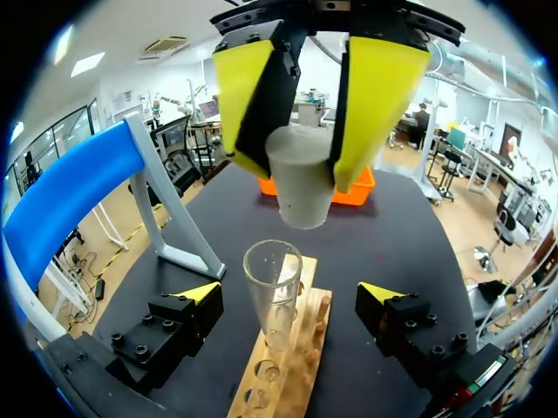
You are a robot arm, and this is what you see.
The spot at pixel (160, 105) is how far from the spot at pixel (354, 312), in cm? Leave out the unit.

297.4

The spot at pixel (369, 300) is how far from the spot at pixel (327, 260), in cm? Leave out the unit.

21.6

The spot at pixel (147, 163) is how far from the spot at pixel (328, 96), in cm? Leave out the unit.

511.8

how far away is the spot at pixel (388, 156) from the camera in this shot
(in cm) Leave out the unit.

286.3

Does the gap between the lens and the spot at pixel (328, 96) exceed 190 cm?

Yes.

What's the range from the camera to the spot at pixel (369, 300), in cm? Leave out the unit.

9.9

